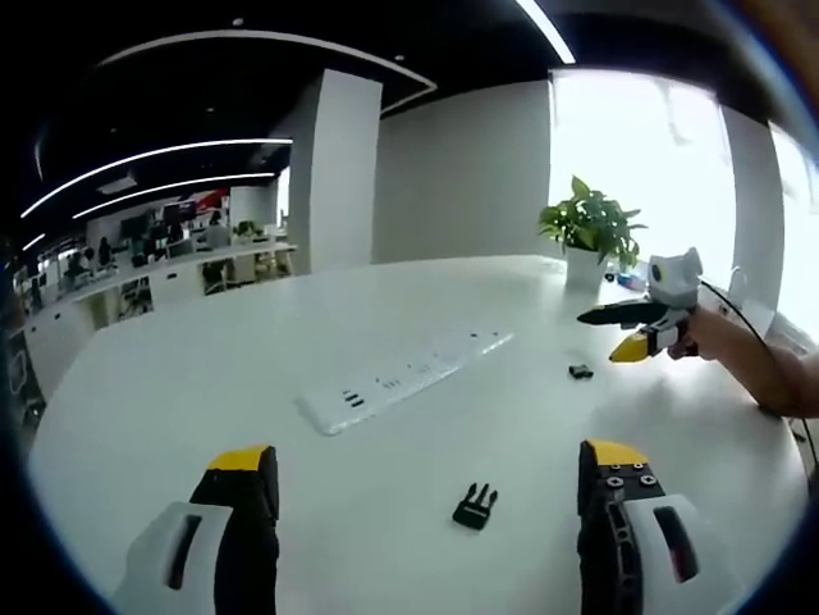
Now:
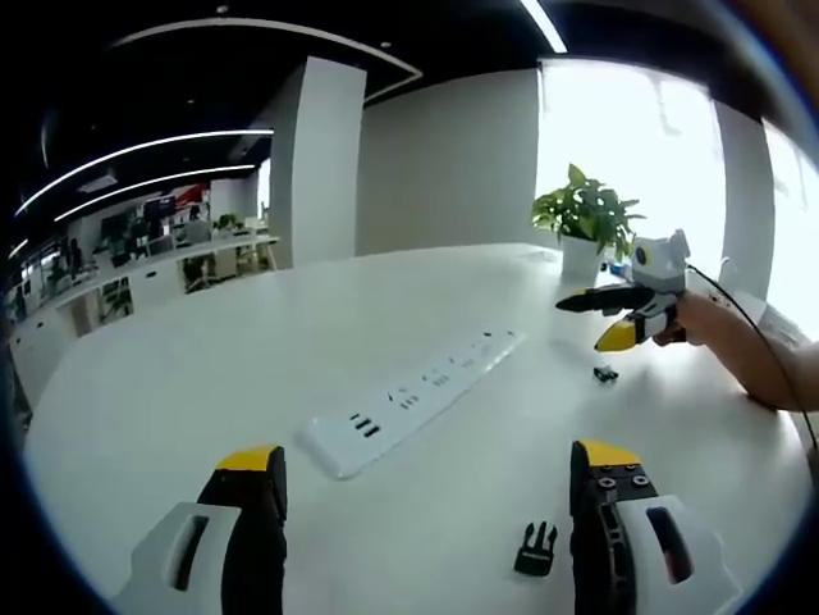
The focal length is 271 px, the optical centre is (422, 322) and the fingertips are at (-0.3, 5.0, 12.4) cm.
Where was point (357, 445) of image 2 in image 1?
[345, 411]
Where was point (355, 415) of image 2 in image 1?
[346, 391]
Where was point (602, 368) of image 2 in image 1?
[577, 366]
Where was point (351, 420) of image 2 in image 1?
[342, 394]
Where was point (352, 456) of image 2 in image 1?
[339, 419]
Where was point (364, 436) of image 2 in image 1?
[351, 406]
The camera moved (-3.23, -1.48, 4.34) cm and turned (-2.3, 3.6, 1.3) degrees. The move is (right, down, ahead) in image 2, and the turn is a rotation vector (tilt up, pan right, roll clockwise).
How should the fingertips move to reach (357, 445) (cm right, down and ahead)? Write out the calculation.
Match in image 1: (345, 411)
Lens distortion: too large to triangulate
Depth ≈ 16.8 cm
Right of the camera ≈ -4.4 cm
Down from the camera ≈ 8.3 cm
Offset = (right, down, depth) - fingertips = (-4.4, 8.3, 16.8) - (-0.3, 5.0, 12.4) = (-4.1, 3.3, 4.4) cm
Between the fingers? no
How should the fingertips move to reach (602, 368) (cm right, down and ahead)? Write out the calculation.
Match in image 1: (577, 366)
Lens distortion: too large to triangulate
Depth ≈ 25.6 cm
Right of the camera ≈ 20.4 cm
Down from the camera ≈ 5.2 cm
Offset = (right, down, depth) - fingertips = (20.4, 5.2, 25.6) - (-0.3, 5.0, 12.4) = (20.7, 0.2, 13.2) cm
Between the fingers? no
